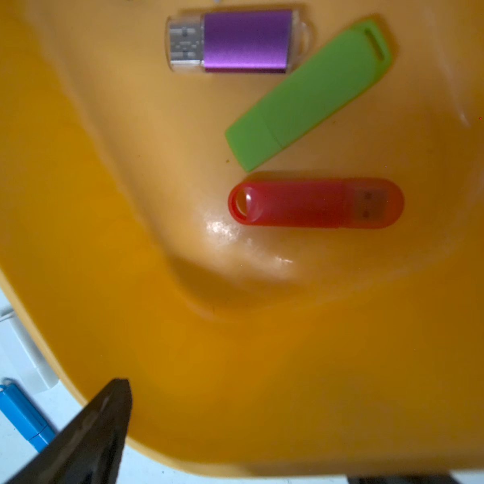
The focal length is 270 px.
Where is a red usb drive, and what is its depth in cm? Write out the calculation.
Pixel: (328, 202)
Edge pixels: (228, 203), (403, 203)
Apparent size = 403 - 228 = 175 px
Physical size: about 7.4 cm
Depth = focal length * physical size / apparent size = 270 * 7.4 / 175 = 11.4 cm
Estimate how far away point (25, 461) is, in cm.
20.2
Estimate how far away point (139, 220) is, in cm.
13.6
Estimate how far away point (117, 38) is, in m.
0.113
